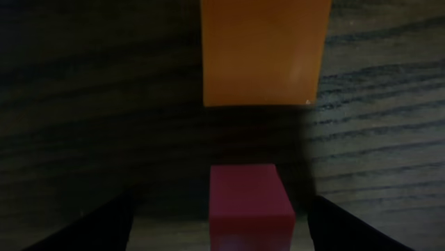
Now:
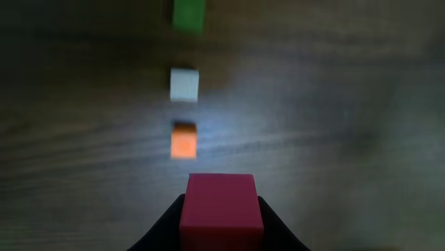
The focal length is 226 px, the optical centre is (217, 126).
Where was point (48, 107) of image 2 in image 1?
out of view
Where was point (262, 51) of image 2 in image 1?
out of view
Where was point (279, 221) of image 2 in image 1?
on the gripper
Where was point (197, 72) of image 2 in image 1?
out of view
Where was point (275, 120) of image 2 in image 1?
out of view
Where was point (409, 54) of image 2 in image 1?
out of view
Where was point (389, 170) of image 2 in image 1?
out of view
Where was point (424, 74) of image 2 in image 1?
out of view
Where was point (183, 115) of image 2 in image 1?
out of view
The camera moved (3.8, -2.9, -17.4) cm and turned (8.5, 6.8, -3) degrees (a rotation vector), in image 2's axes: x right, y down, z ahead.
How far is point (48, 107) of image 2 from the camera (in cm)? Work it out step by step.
Same point in image 1: out of view, so can't triangulate
Depth by eye ≈ 22.4 cm
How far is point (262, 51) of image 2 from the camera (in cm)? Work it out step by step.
Same point in image 1: out of view, so can't triangulate
Depth by eye ≈ 23.3 cm
